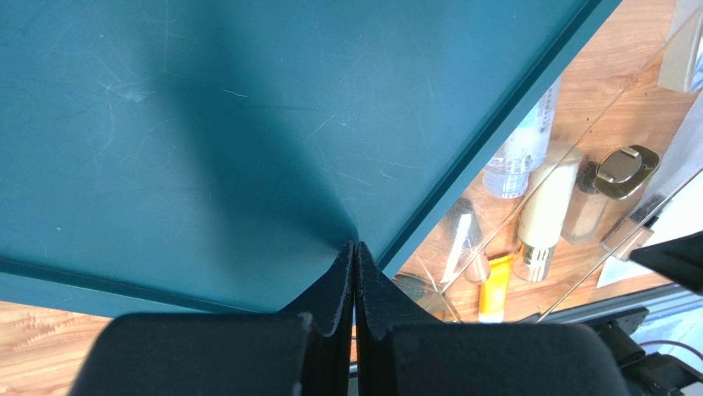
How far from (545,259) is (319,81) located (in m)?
0.396

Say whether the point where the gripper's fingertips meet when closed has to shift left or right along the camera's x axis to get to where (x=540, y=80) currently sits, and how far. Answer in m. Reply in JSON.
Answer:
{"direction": "right", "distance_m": 0.069}

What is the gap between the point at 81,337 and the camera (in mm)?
335

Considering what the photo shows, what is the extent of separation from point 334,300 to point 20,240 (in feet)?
0.346

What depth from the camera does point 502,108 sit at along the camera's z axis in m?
0.138

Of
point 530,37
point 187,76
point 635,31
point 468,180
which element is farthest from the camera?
point 635,31

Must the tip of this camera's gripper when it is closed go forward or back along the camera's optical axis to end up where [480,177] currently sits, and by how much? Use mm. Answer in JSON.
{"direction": "forward", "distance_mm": 216}

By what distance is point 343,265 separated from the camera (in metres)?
0.117

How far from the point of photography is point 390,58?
117mm

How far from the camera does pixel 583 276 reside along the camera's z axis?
528mm

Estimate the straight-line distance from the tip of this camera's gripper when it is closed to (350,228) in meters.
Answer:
0.008

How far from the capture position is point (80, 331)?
331 mm

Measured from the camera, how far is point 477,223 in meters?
0.398

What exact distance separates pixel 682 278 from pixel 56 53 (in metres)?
0.512

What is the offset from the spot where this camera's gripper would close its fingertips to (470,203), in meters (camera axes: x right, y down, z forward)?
(0.123, -0.017, 0.230)

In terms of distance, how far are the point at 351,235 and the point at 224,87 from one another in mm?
76

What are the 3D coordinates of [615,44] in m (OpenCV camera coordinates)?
(0.239, -0.144, 0.324)

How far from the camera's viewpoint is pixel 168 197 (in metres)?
0.120

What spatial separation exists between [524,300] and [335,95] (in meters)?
0.506

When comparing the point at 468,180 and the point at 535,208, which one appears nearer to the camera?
the point at 468,180

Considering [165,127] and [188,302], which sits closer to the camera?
[165,127]

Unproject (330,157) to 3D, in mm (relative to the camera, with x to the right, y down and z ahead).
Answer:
(-9, -16, 131)

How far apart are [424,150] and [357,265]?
0.053 metres

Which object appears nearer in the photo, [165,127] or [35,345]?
[165,127]

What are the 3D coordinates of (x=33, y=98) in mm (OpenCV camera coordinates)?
(-86, -28, 95)

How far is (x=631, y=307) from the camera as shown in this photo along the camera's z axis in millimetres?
620

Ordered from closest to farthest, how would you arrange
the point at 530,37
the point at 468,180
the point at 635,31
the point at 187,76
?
the point at 187,76 < the point at 530,37 < the point at 468,180 < the point at 635,31
